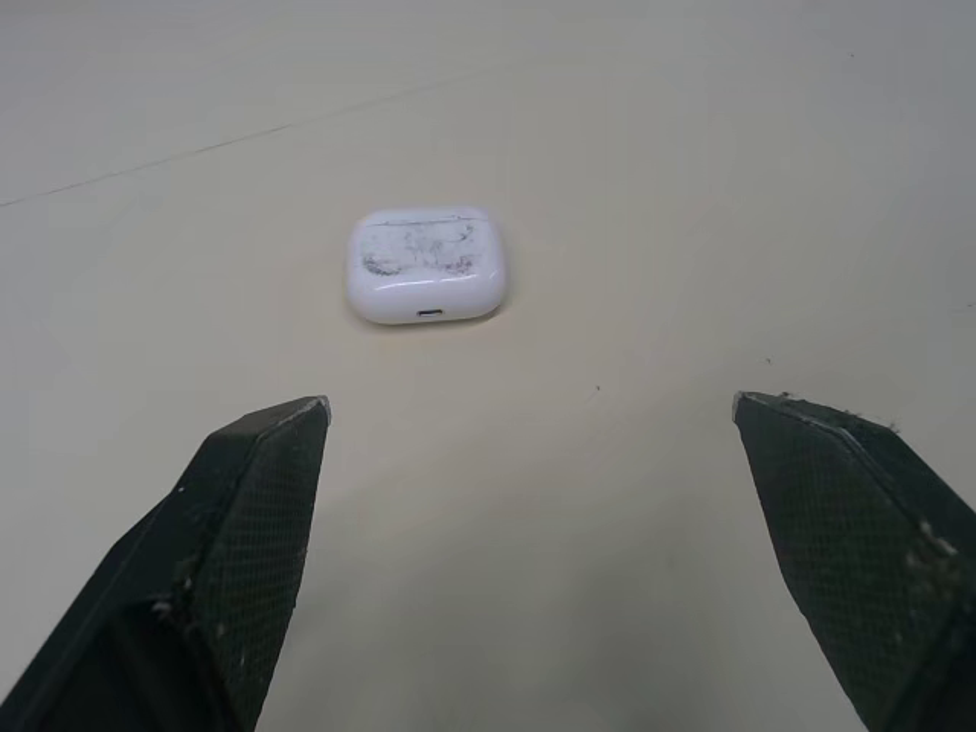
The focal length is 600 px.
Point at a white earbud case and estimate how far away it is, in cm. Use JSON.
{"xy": [429, 264], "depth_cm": 18.7}
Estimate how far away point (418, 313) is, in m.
0.190
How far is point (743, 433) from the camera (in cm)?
9.8
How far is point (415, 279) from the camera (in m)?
0.185
